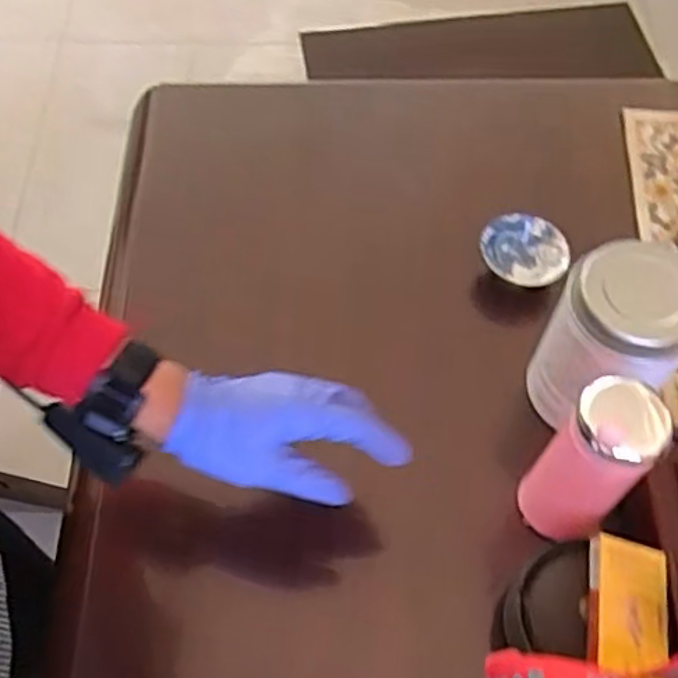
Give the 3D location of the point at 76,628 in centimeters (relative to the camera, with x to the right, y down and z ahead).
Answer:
(-24.6, 27.1, 72.3)

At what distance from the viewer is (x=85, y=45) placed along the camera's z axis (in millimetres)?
2069

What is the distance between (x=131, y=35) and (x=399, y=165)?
1.48 metres

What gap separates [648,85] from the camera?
0.89m

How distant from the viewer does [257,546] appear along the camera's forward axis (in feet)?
2.44

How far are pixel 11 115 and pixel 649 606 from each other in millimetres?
2091

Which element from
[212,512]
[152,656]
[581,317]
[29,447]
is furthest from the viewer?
[29,447]

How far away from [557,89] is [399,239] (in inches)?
9.37

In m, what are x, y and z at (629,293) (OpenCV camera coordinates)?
(0.205, -0.032, 0.563)

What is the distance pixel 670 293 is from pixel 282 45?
1.73 m

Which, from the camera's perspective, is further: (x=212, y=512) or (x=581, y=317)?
(x=212, y=512)

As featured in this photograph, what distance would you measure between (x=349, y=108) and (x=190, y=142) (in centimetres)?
18.7

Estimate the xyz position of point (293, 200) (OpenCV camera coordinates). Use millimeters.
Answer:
(-53, -162, 926)

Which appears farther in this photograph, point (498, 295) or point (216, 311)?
point (216, 311)

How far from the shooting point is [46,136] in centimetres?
213.4

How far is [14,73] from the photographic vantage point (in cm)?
211.4

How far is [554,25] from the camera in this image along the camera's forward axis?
55.93 inches

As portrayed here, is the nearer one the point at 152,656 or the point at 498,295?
the point at 498,295

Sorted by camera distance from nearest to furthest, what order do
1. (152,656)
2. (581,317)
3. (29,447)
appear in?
1. (581,317)
2. (152,656)
3. (29,447)

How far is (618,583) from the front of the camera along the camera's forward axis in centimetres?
54.0

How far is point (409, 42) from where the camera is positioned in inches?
55.90

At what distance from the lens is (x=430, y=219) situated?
915mm

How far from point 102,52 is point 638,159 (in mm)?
1644
